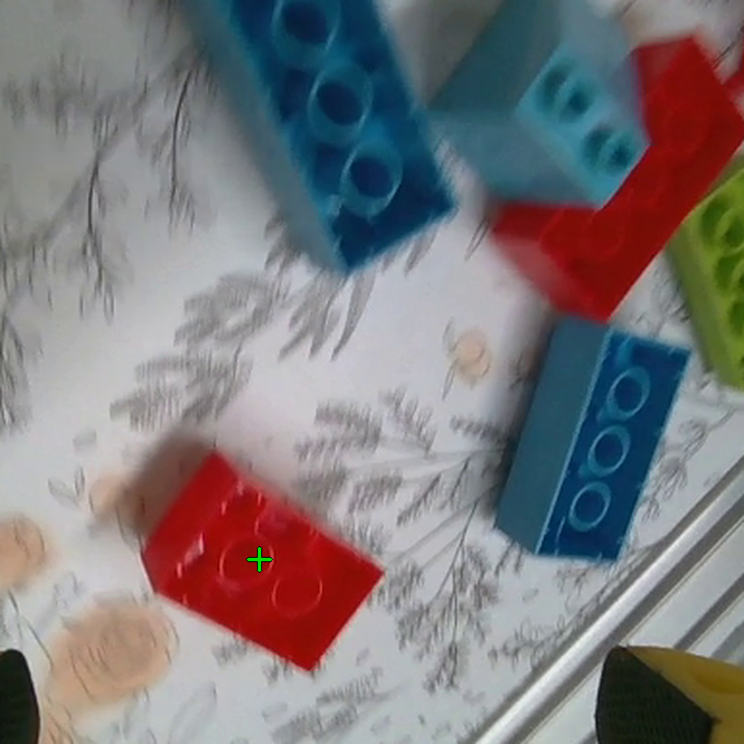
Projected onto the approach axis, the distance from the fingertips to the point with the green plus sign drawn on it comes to 6.9 centimetres.
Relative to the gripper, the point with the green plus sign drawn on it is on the left.
